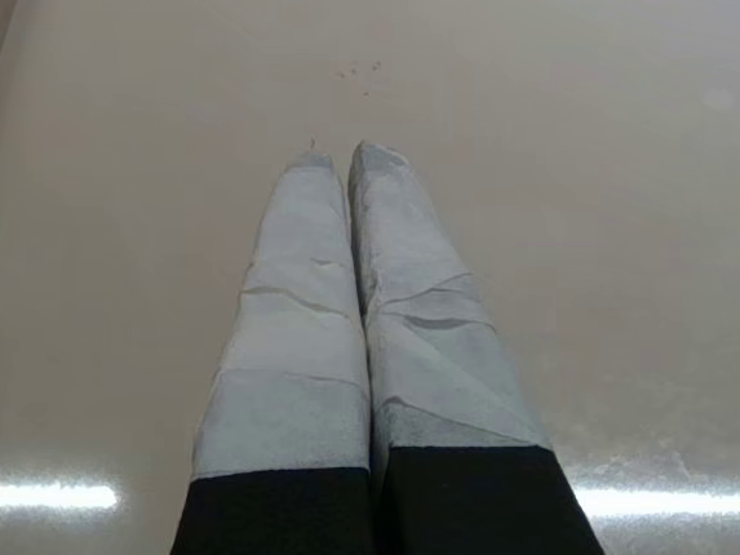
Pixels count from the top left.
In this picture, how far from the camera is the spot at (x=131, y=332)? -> 10.2 in.
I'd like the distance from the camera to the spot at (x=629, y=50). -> 12.6 in.
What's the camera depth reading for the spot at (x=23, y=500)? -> 9.1 in.
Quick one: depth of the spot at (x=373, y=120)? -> 11.9 in.
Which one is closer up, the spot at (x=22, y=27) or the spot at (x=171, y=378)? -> The spot at (x=171, y=378).
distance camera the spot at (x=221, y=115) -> 12.0 in.
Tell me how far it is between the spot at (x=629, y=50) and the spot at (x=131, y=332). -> 8.2 in.
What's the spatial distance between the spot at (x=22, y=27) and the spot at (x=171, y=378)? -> 7.1 in.
